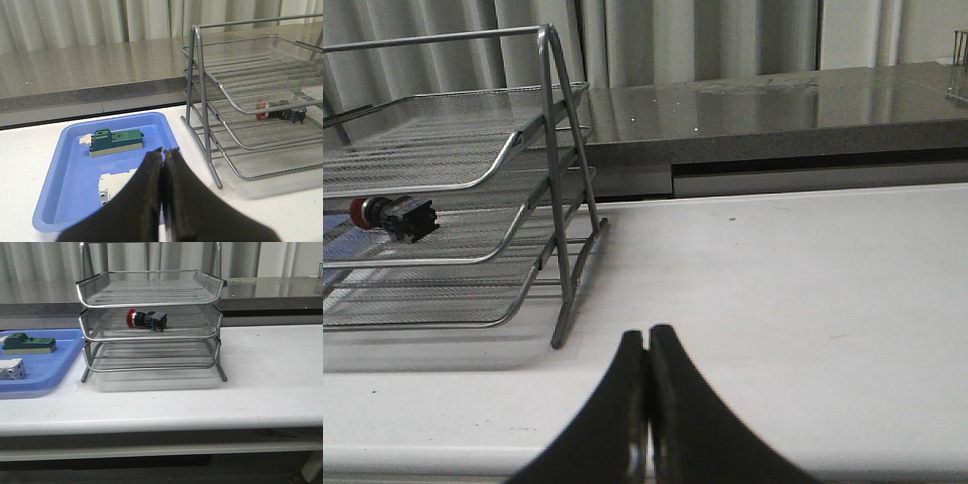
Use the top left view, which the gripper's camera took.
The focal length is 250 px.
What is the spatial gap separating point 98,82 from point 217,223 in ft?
2.269

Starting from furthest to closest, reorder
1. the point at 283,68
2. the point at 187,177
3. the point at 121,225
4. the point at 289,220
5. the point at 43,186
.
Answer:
the point at 283,68 > the point at 43,186 > the point at 289,220 > the point at 187,177 > the point at 121,225

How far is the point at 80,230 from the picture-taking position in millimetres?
61

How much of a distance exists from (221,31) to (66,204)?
1.069m

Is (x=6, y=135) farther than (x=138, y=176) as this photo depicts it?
Yes

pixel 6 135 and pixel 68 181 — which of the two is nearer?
pixel 68 181

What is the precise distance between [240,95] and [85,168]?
0.344 metres

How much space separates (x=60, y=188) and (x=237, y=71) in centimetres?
42.9

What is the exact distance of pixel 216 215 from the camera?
0.221 feet

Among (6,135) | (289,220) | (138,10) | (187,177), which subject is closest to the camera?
(187,177)

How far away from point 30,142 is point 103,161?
0.751 feet

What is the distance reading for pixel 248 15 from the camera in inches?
48.68

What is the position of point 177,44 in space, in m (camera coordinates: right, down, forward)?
(0.068, -0.284, 1.079)

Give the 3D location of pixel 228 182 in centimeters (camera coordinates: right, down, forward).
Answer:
(12.4, 13.5, 46.0)

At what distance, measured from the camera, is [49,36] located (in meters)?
1.155

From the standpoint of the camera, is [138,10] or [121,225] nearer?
[121,225]

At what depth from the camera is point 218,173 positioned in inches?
19.10

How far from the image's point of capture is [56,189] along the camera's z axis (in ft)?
1.498

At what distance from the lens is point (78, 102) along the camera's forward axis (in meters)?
0.702

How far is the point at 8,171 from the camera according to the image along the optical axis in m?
0.538

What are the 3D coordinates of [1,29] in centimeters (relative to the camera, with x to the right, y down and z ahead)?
(-71.4, -36.1, 111.2)

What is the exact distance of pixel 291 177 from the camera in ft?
1.487

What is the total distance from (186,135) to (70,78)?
40.6 centimetres
